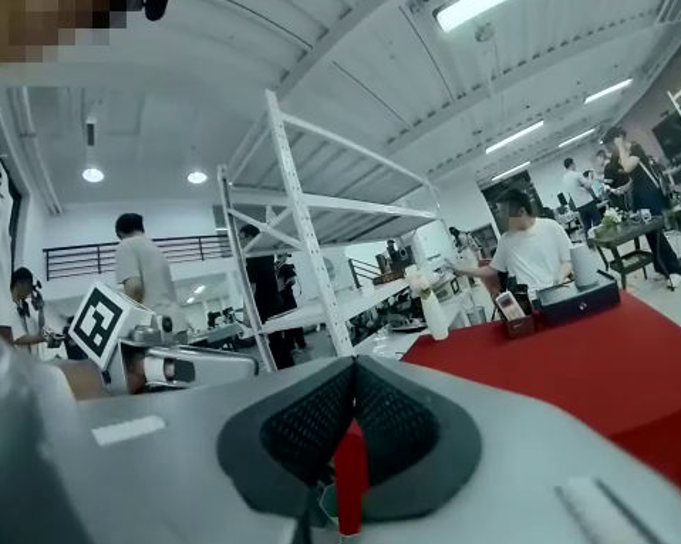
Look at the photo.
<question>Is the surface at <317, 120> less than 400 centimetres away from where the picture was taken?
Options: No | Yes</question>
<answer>Yes</answer>
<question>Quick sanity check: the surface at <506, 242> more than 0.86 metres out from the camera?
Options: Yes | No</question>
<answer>Yes</answer>
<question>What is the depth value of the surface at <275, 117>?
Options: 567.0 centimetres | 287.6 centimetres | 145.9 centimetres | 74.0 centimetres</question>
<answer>74.0 centimetres</answer>
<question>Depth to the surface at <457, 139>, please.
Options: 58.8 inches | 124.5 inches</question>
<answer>124.5 inches</answer>
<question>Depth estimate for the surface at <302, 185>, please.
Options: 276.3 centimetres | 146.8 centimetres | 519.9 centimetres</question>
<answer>146.8 centimetres</answer>
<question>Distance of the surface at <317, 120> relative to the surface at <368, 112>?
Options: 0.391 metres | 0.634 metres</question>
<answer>0.634 metres</answer>
